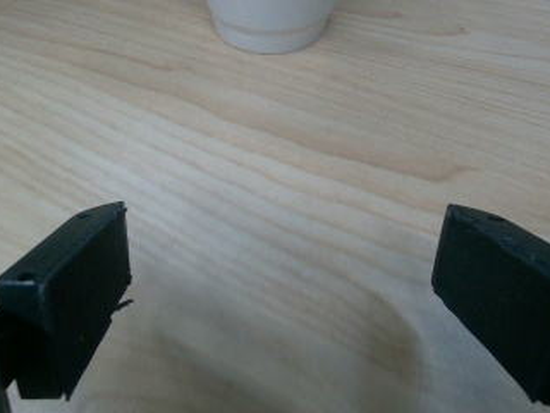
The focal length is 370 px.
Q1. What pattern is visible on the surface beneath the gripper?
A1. A light wood-grain pattern

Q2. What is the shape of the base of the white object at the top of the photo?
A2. The base of the white object is round.

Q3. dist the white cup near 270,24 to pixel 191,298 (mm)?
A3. They're about 129 millimetres apart.

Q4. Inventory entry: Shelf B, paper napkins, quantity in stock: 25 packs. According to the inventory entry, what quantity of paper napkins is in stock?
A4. The quantity of paper napkins in stock is 25 packs.

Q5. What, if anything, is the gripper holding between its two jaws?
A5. The gripper is not holding anything between its jaws.

